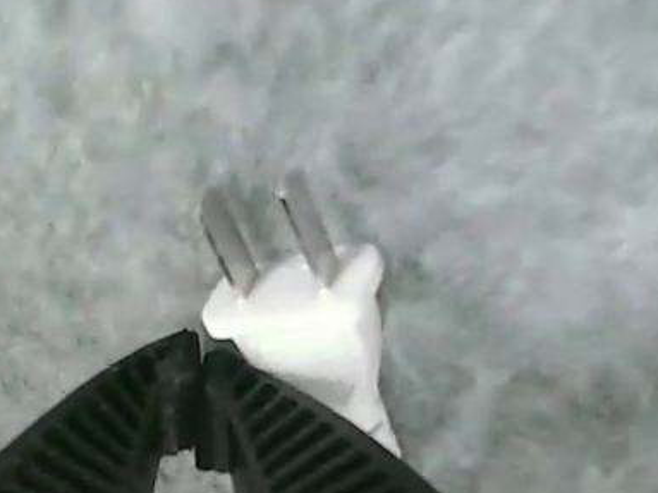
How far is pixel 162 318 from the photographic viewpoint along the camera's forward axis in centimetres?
12.0

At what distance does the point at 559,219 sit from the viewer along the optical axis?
0.338 feet

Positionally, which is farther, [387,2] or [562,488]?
[562,488]

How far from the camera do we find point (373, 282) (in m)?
0.11

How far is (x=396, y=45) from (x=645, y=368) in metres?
0.06

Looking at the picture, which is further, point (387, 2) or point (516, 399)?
point (516, 399)

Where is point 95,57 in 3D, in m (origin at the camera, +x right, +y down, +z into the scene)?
(-0.030, -0.025, 0.098)

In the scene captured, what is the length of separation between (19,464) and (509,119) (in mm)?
72

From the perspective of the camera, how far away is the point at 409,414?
123 millimetres

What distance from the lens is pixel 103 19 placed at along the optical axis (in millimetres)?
95

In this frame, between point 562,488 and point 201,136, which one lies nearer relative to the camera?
point 201,136

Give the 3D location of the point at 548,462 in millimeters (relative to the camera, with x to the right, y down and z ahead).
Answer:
(33, 33, 125)

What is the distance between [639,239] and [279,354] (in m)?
0.05

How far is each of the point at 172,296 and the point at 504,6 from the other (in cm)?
6.2

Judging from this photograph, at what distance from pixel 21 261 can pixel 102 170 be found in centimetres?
2.3

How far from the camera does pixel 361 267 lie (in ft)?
0.35

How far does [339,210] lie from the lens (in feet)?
0.35

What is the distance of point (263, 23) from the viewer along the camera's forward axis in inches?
3.69

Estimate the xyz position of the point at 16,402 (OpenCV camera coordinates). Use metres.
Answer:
(-0.055, 0.028, 0.134)

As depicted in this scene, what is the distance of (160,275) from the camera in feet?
0.38
